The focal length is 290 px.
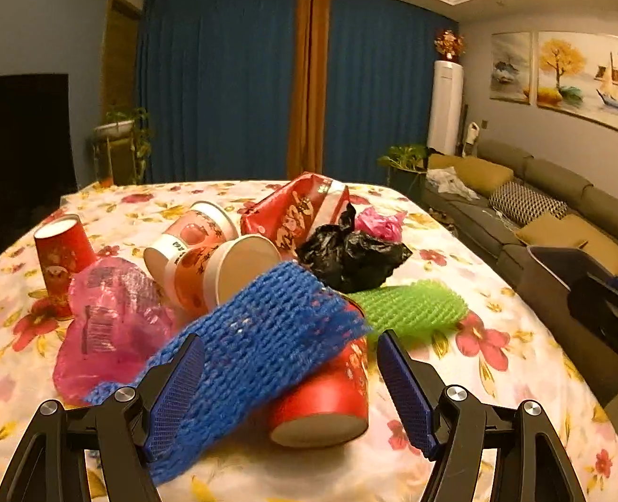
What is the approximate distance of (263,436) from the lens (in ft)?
0.464

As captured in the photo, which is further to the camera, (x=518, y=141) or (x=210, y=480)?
(x=518, y=141)

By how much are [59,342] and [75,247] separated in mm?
86

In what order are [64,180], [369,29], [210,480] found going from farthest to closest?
[369,29], [64,180], [210,480]

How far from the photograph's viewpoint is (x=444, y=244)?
0.400m

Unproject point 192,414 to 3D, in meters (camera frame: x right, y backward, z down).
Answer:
(-0.055, -0.114, 0.078)

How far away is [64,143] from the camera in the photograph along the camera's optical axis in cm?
108.5

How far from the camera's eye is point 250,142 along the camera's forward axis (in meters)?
2.808

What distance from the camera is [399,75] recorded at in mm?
2657

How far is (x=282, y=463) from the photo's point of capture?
0.127 meters

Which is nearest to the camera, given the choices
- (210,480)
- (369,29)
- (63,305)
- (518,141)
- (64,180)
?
(210,480)

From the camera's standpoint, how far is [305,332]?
5.44 inches

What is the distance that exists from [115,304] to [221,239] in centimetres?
14.4

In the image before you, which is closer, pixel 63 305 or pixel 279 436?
pixel 279 436

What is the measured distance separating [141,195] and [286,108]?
257.1 centimetres

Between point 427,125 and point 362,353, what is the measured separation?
347.7 cm

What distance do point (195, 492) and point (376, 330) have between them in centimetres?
15.6

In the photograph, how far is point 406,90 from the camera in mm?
2745

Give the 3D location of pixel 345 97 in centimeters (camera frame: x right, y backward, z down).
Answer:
(40.6, -273.0, -161.9)

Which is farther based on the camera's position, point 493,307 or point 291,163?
point 291,163

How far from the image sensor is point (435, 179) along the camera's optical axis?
7.086ft

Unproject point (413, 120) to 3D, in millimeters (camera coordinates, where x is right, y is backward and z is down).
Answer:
(1203, -2907, -1494)

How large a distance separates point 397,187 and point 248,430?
4.089 feet
